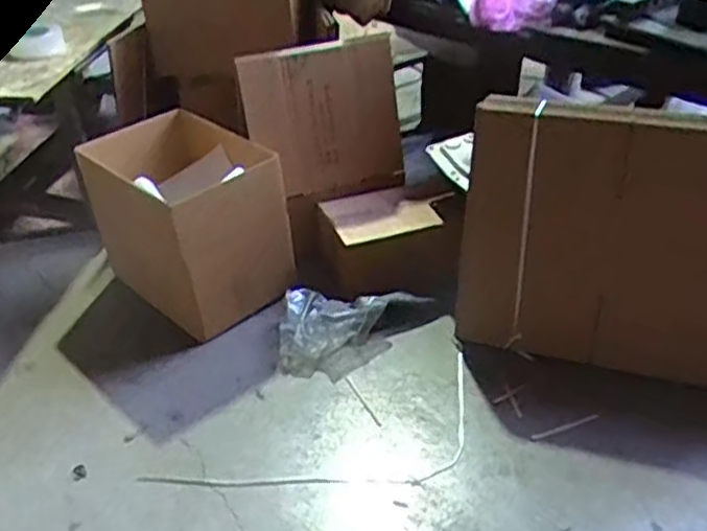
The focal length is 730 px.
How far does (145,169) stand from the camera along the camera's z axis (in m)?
1.54

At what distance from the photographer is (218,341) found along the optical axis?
1.45 m

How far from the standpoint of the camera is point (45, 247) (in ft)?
5.83

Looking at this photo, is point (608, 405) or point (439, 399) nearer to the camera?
point (608, 405)

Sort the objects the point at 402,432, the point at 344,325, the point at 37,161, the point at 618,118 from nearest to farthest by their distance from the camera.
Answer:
the point at 618,118
the point at 402,432
the point at 344,325
the point at 37,161

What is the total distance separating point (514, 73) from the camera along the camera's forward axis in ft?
6.22

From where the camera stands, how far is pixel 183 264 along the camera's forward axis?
1386 millimetres

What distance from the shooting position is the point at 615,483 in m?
1.06

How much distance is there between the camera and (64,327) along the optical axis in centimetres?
150.9

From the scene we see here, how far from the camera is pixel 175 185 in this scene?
5.243 ft

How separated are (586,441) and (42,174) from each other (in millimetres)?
1678

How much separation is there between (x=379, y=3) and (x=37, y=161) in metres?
1.08

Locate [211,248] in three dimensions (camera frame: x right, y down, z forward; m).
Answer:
(-0.276, -0.033, 1.416)

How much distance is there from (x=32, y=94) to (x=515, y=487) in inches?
48.08

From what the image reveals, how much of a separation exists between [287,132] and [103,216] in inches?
17.36

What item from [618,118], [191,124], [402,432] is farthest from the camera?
[191,124]

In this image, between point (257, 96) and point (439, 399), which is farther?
point (257, 96)

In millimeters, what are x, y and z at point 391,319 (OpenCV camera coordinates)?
(72, 102, 1387)

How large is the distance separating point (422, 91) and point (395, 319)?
122.7 centimetres

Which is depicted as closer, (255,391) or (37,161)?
(255,391)

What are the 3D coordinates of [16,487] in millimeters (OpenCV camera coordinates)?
(-546, 360, 1181)

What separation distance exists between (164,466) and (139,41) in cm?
112.7

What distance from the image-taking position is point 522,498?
42.37 inches
